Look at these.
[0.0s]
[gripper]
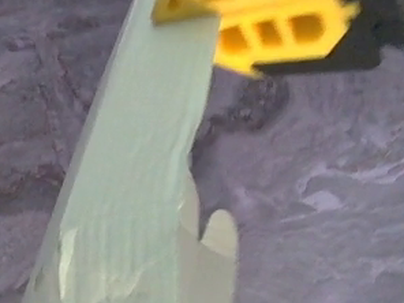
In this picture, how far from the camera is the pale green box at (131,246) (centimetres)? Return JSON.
{"result_cm": 12}
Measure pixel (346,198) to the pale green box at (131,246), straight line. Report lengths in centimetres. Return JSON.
{"result_cm": 38}
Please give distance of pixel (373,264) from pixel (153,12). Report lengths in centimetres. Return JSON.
{"result_cm": 33}
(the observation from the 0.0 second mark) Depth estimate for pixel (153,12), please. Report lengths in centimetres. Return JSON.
{"result_cm": 18}
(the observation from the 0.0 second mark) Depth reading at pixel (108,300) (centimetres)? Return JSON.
{"result_cm": 12}
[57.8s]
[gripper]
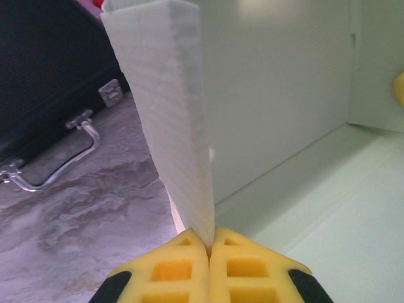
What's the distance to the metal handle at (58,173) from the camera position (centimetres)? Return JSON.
{"result_cm": 30}
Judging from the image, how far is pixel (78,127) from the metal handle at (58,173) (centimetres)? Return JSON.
{"result_cm": 6}
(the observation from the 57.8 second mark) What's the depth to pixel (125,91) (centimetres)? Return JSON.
{"result_cm": 34}
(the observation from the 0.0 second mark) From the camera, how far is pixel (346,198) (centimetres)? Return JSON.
{"result_cm": 48}
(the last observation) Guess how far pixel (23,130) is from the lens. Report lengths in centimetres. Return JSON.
{"result_cm": 26}
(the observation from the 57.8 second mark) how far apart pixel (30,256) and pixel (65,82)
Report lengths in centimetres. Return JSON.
{"result_cm": 20}
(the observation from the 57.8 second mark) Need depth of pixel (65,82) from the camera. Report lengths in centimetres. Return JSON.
{"result_cm": 28}
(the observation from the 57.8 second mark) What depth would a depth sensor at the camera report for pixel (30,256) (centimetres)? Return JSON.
{"result_cm": 27}
